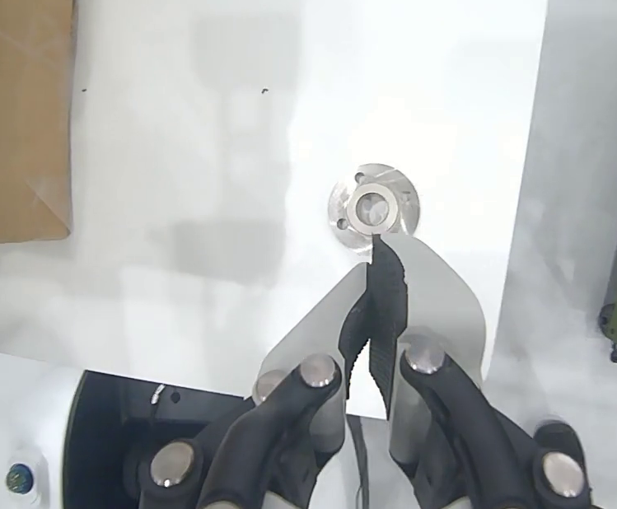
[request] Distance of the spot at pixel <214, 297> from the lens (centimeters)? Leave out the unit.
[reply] 27.8
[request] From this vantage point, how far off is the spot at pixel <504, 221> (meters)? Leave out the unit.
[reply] 0.229
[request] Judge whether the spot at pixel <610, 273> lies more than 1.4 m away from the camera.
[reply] No
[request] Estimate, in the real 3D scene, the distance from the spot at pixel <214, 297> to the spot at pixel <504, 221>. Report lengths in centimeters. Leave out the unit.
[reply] 19.5
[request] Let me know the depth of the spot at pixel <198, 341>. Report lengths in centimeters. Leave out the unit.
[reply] 28.4
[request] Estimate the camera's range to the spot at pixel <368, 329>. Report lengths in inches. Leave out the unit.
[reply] 4.5
